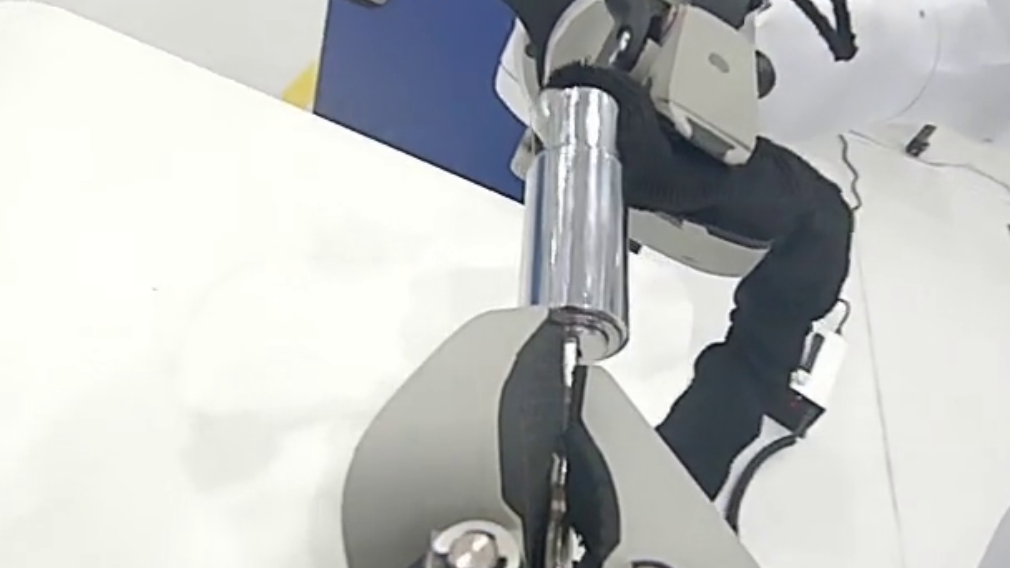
true width of the chrome cylindrical lock - 0.7 inches.
the chrome cylindrical lock z distance from camera - 5.6 inches.
